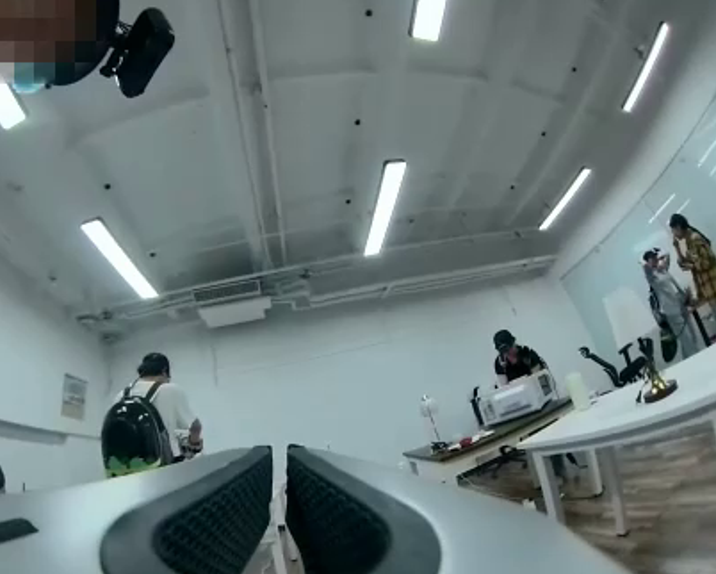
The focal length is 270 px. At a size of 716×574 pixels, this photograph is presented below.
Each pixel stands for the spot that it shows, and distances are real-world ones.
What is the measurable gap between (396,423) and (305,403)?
4.062ft

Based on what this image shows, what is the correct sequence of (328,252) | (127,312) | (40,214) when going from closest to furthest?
(40,214) → (127,312) → (328,252)

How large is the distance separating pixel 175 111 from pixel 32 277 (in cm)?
268.2

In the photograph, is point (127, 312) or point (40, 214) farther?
point (127, 312)

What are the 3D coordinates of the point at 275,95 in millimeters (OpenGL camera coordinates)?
(-639, 1735, -2066)

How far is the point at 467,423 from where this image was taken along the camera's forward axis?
3.545m

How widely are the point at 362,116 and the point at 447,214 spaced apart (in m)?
2.473

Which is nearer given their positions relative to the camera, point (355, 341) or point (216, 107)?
point (216, 107)

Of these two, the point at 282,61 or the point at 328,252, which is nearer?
the point at 282,61

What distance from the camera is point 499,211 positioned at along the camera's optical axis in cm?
500.6

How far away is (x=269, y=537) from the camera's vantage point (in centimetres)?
106.8

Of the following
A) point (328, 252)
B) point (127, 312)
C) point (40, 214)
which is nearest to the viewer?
point (40, 214)

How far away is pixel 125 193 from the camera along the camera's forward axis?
6.161 feet

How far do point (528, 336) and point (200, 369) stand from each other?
17.308ft

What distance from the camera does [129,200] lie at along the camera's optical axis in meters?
1.949

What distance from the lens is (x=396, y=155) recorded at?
10.537 feet

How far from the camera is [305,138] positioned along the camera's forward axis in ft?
8.349

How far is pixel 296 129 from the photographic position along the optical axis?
242.8 cm

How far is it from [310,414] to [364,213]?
2.828m

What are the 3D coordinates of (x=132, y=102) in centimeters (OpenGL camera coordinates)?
(-160.5, 150.9, -137.8)

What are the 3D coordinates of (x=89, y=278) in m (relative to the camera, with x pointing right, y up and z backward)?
(-3.289, 0.180, -2.279)

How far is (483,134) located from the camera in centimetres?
338.4

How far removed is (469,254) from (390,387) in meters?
2.847
